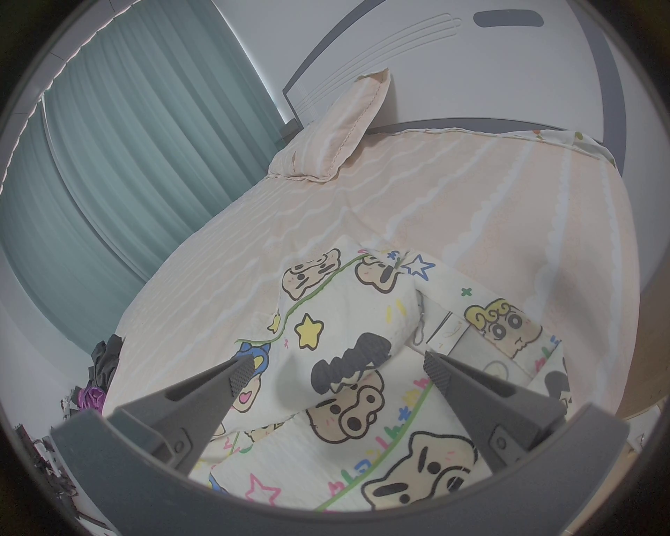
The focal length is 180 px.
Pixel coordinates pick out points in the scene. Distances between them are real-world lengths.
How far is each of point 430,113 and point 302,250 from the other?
22.02 inches

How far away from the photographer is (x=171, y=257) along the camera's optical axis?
0.897 metres

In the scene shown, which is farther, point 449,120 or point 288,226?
point 449,120

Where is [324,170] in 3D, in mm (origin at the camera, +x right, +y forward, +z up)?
(-28, 434, 253)

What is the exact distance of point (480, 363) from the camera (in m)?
0.077

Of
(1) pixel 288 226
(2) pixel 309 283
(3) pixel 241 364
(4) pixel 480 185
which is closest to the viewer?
(3) pixel 241 364

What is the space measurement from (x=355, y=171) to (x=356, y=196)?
0.137 meters

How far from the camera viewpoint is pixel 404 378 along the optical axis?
87 millimetres

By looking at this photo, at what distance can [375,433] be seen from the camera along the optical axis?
0.224 feet

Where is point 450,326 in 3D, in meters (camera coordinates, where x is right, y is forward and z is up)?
(0.074, 0.100, -0.037)

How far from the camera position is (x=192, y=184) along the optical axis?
106.7 centimetres

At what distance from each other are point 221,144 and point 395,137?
1.312 m

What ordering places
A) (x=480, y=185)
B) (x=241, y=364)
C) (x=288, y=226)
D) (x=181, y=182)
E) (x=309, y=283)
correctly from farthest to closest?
(x=181, y=182)
(x=288, y=226)
(x=480, y=185)
(x=309, y=283)
(x=241, y=364)

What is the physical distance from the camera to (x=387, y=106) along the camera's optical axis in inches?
18.56

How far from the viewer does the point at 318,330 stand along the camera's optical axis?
0.105 m

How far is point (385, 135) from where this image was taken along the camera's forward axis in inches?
20.38

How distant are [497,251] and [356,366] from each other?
145 millimetres

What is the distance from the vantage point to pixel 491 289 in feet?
0.336

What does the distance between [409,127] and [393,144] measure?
0.547 feet

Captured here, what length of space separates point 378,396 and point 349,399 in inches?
0.63

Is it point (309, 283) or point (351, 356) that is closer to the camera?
point (351, 356)

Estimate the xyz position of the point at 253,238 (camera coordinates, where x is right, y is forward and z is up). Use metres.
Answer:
(-0.166, 0.348, 0.060)

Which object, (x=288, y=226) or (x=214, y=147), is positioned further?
(x=214, y=147)
